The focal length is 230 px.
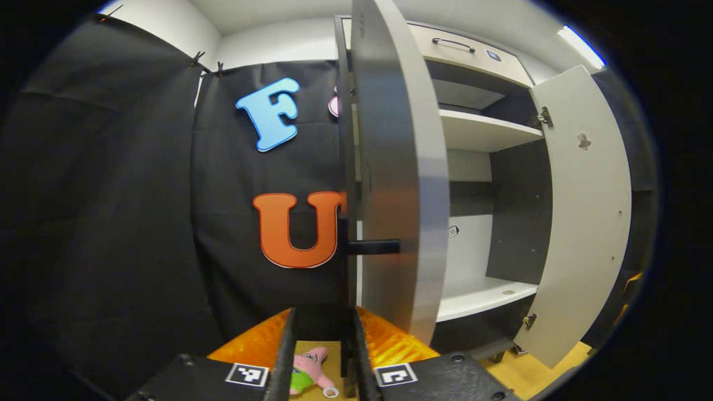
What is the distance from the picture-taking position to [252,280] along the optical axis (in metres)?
0.680

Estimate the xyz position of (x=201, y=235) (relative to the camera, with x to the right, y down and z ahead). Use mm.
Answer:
(-545, 135, 650)

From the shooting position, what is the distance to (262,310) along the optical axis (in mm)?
681

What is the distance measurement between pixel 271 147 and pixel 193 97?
42.6cm

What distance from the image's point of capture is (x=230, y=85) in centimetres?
70.5

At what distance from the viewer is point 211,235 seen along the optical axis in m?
0.659

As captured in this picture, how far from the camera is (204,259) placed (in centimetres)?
64.7

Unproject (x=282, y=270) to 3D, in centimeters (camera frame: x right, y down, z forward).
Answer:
(-24.9, 27.0, 70.0)

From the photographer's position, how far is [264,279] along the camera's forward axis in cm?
68.9

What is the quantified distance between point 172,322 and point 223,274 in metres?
0.292

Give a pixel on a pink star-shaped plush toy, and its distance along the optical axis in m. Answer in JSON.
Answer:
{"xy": [311, 374], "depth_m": 0.377}

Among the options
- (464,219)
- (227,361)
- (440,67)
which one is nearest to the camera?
(227,361)

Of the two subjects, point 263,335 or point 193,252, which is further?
point 193,252

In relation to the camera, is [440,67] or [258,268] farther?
[258,268]

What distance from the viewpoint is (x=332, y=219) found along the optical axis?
72.4 centimetres

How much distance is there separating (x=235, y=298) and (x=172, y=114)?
2.616 ft

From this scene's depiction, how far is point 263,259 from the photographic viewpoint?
69.1cm

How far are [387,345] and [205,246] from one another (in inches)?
31.33
